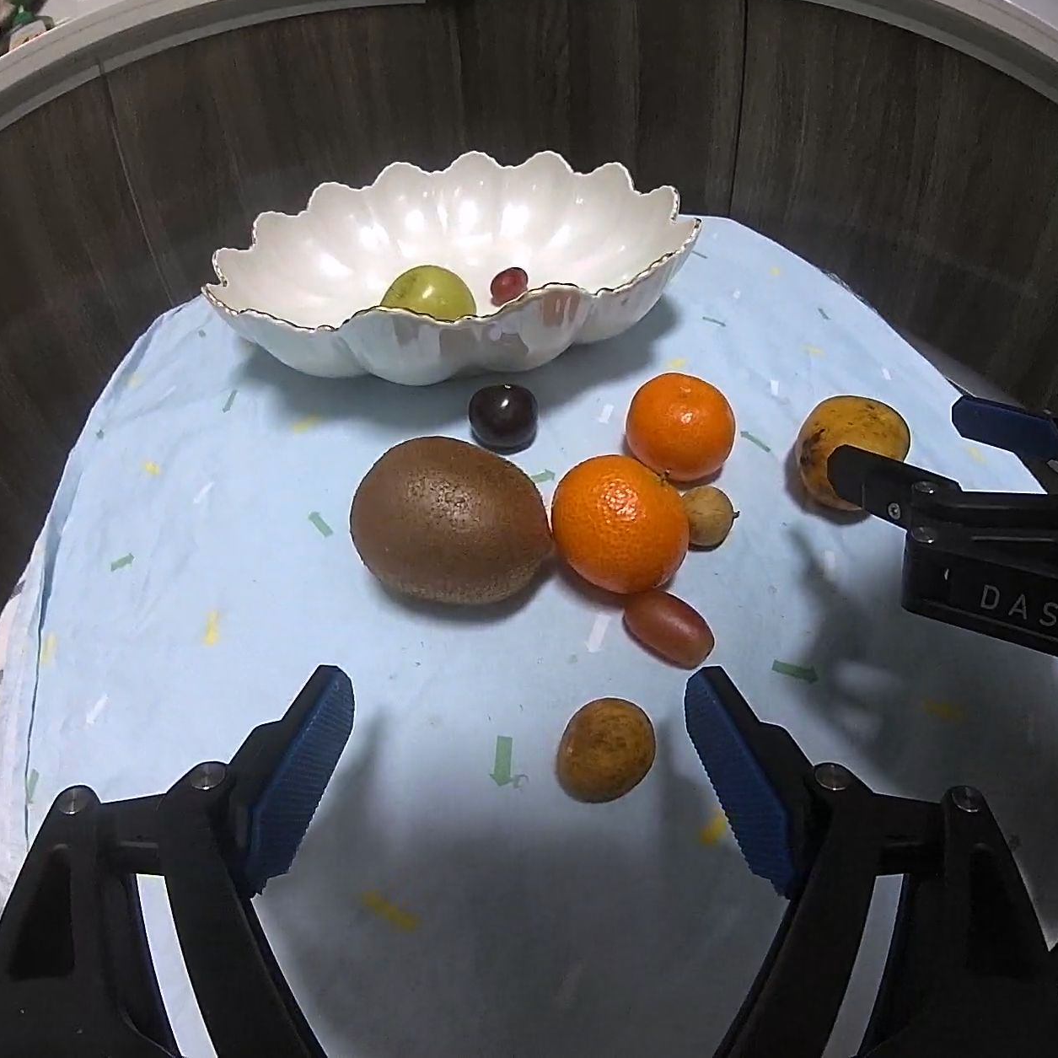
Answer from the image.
Which way the small tan fruit at pixel (708, 507) moves to reach the kiwi at pixel (446, 519), left or right in the image: left.
The vertical direction in the picture that takes the pale blue cloth at pixel (450, 911) to the small tan fruit at pixel (708, 507) is up.
The pale blue cloth at pixel (450, 911), when compared with the small tan fruit at pixel (708, 507) in the photo, sits on the left.
The depth of the small tan fruit at pixel (708, 507) relative to the pale blue cloth at pixel (450, 911), from the camera's perspective: farther.
Vertical direction in the photo, the kiwi at pixel (446, 519) to the pale blue cloth at pixel (450, 911): down.
